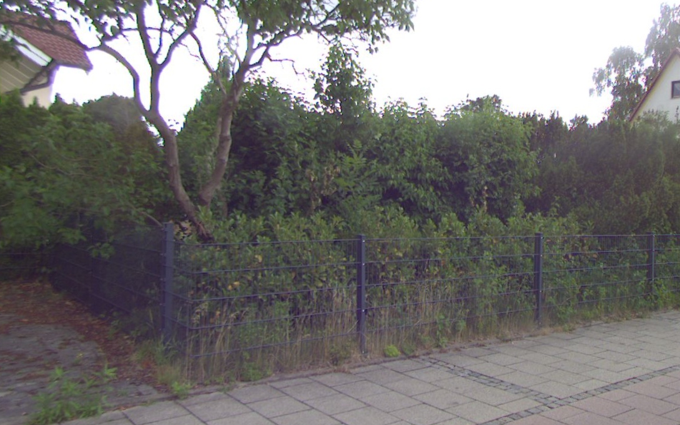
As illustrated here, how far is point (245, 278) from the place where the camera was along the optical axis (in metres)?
5.53

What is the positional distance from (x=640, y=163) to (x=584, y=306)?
3.08 meters

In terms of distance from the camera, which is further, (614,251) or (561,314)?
(614,251)

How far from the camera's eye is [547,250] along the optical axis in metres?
8.06

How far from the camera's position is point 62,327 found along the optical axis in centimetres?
666

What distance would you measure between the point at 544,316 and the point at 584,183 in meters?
3.39

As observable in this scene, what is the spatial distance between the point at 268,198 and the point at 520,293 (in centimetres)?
300

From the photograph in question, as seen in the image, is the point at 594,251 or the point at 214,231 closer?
the point at 214,231

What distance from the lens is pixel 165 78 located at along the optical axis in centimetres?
551

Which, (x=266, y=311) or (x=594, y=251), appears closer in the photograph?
(x=266, y=311)

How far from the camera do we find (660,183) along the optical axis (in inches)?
363

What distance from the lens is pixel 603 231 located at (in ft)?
28.3

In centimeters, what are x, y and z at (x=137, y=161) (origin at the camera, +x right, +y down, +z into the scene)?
(-199, -49, 646)

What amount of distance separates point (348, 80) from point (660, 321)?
4955 millimetres

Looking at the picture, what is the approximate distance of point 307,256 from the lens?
5851mm

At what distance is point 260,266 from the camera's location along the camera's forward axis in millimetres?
5629

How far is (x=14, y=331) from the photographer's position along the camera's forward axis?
255 inches

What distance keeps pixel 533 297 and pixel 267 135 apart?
12.0 ft

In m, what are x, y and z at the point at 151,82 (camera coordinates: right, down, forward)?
(-1.58, -1.06, 5.53)

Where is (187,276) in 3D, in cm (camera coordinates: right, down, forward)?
(-114, 46, 487)

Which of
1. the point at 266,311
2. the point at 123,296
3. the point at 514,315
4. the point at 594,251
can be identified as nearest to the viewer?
the point at 266,311

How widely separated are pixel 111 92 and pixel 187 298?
4.35 meters

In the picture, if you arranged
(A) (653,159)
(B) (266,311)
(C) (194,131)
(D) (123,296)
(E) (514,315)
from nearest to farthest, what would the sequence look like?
(B) (266,311) → (D) (123,296) → (E) (514,315) → (C) (194,131) → (A) (653,159)
